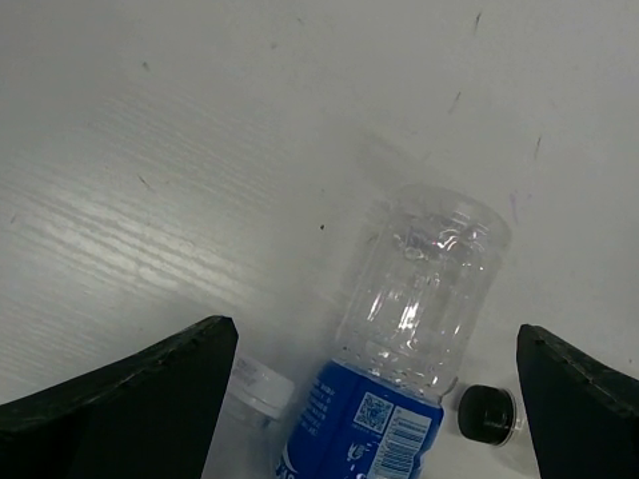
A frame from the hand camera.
how far is the blue label at pixel (x=362, y=436) away from the gripper tips
Give it in centimeters. Answer: 8.7
Approach-axis distance from fingertips to the white cap at pixel (x=258, y=386), please. Give it in centimeters. Answer: 2.0
In which direction and by how much should the end effector translate sideways to align with the white cap at pixel (x=258, y=386)? Give it in centimeters. Use signs: + is right. Answer: -5.0
